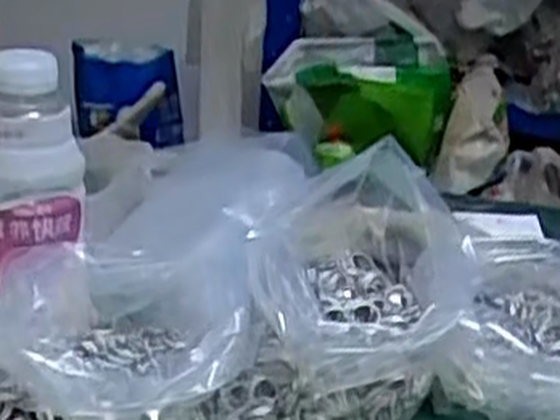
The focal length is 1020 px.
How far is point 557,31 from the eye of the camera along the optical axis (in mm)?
1866

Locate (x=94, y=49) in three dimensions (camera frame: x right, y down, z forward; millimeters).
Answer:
(-414, -358, 2288)

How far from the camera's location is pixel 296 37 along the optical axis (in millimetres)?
2001

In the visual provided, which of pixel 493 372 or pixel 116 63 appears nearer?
pixel 493 372

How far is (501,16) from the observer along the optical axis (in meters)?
1.93

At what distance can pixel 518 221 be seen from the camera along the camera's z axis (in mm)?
928

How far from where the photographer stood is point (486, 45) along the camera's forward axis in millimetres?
1946

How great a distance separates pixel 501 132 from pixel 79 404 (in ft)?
4.48

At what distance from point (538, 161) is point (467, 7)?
32.4 centimetres

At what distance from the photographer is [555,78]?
187.4 cm

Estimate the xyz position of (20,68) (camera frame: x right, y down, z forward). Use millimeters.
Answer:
(-153, -83, 605)

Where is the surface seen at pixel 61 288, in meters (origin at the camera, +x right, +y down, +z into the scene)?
(-0.131, 0.047, 0.617)

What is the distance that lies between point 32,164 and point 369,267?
0.22m

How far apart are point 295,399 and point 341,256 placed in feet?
0.39

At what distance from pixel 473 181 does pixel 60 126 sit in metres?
1.25

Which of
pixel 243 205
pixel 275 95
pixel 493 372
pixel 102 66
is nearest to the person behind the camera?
pixel 493 372

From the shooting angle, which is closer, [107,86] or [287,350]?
[287,350]

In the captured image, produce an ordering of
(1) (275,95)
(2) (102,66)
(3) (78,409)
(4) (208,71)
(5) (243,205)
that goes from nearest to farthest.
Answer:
1. (3) (78,409)
2. (5) (243,205)
3. (4) (208,71)
4. (1) (275,95)
5. (2) (102,66)

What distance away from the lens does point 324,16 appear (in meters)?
2.03

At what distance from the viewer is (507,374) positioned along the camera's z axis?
60.2 cm

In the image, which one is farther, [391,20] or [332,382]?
[391,20]

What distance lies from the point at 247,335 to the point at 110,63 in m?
1.90

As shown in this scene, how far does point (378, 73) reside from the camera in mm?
1913
